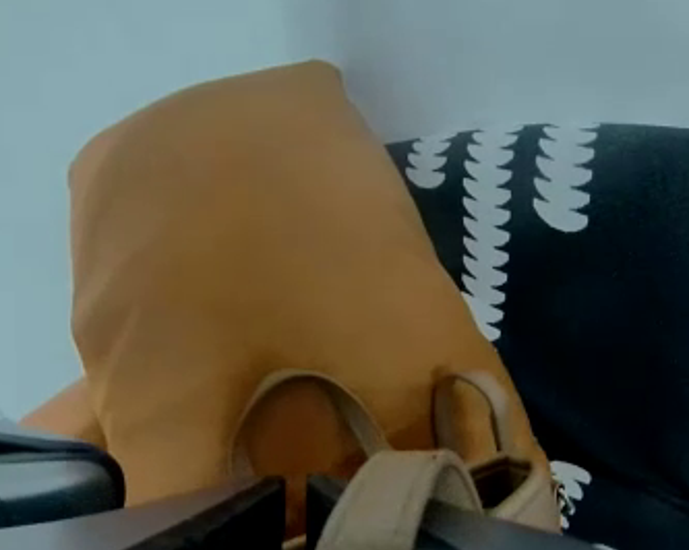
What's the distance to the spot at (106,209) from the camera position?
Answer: Around 22.5 centimetres.
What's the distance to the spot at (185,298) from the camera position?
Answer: Around 20.0 centimetres.
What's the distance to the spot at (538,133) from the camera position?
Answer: Around 26.6 centimetres.
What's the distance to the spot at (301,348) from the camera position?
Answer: Around 20.2 centimetres.
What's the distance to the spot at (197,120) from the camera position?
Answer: Around 25.4 centimetres.
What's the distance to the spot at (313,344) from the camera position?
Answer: Around 20.4 centimetres.
